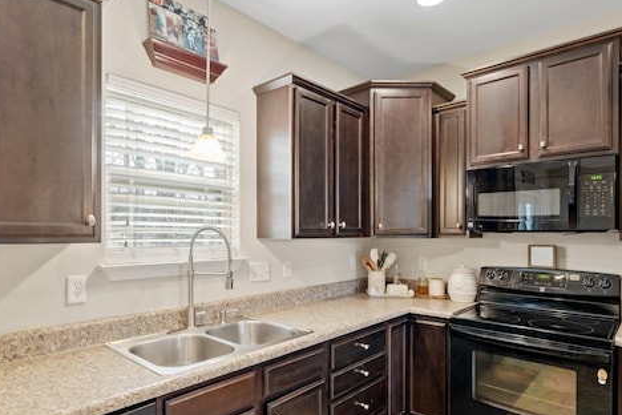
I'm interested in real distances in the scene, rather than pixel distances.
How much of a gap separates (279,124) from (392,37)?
1142mm

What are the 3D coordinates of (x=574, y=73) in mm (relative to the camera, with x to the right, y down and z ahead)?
(1481, -746, 2447)

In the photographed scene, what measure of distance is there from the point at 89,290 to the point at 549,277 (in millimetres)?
2744

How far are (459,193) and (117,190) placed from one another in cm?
224

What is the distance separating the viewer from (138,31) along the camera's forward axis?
203 centimetres

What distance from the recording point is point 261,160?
8.49 ft

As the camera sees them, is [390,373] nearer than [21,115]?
No

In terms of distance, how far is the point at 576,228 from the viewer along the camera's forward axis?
242 cm

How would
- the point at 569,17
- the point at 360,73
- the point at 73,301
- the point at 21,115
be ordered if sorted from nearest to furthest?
the point at 21,115 → the point at 73,301 → the point at 569,17 → the point at 360,73

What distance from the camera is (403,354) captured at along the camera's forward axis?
2.69 meters

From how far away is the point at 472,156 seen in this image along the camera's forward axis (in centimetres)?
278

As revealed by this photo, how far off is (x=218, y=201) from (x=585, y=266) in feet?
7.75

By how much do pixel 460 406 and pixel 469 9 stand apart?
2418 mm

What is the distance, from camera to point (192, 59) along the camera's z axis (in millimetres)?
2219

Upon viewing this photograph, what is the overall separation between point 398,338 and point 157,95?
2.07 m

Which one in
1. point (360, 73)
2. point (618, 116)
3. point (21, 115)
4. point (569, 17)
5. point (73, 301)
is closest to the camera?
point (21, 115)

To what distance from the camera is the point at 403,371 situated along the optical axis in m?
2.69

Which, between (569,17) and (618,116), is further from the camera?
(569,17)

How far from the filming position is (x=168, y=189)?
2138 mm

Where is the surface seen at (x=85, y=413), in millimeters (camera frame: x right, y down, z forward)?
(-665, 606, 1104)

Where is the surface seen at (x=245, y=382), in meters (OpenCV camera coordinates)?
(-0.28, 0.73, 1.62)

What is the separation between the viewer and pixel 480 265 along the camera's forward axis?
3.11m

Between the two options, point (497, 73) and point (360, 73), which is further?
point (360, 73)
